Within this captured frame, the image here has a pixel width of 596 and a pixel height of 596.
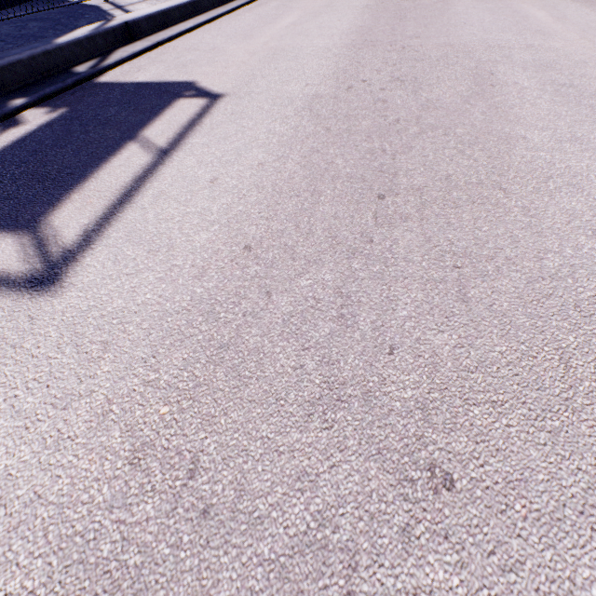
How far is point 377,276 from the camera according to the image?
3.98 ft

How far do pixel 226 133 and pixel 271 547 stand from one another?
2378 millimetres

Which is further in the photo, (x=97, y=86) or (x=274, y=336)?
(x=97, y=86)

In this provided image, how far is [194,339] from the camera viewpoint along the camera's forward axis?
1063 millimetres

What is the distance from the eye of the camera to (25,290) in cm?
126

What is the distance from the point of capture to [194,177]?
1805 millimetres

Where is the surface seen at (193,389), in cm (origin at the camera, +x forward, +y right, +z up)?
(94, -33, -29)

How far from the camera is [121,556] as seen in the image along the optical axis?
2.27ft

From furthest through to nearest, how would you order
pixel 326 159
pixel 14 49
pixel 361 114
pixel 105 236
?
pixel 14 49 > pixel 361 114 > pixel 326 159 > pixel 105 236

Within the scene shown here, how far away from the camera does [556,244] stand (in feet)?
4.19

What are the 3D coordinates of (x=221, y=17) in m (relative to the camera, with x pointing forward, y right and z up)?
(5.56, -1.43, 5.24)

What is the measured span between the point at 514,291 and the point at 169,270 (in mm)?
1390

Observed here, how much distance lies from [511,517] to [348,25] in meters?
6.00

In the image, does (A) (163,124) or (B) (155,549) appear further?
(A) (163,124)

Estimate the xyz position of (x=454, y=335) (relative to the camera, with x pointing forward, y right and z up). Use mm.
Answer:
(1020, 537, -129)

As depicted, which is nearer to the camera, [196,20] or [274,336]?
[274,336]

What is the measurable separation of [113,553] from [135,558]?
0.19 ft

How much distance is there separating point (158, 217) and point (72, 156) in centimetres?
114

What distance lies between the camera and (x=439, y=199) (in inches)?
60.2

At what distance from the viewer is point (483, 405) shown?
868 millimetres

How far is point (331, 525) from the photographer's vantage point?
709mm

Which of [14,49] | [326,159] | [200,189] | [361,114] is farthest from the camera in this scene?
[14,49]

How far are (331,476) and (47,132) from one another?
3188 millimetres
